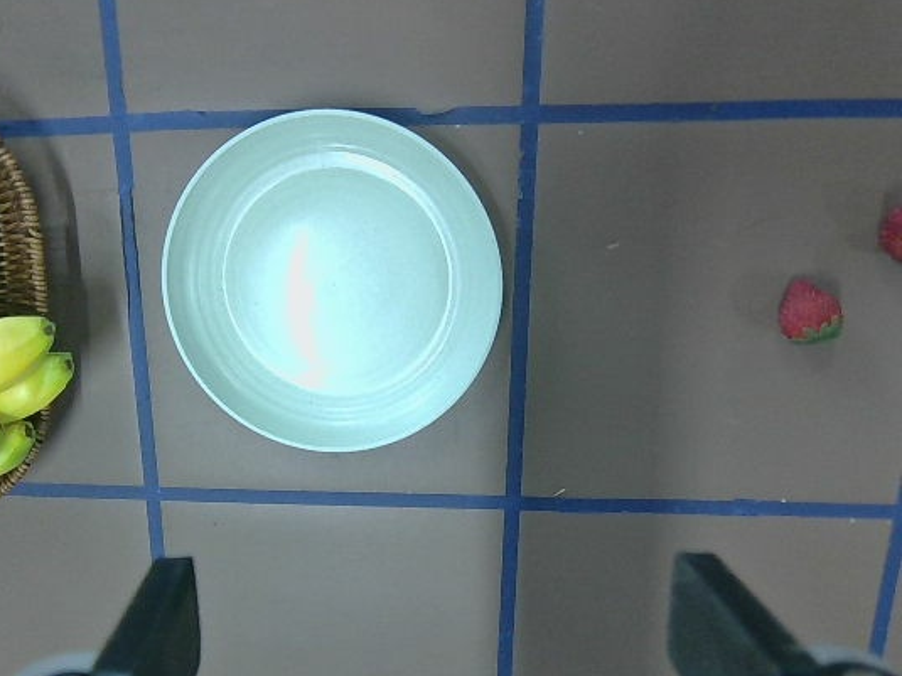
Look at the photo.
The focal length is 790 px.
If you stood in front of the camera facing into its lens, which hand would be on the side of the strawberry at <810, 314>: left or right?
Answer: left
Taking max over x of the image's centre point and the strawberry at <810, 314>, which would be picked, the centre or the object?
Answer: the object
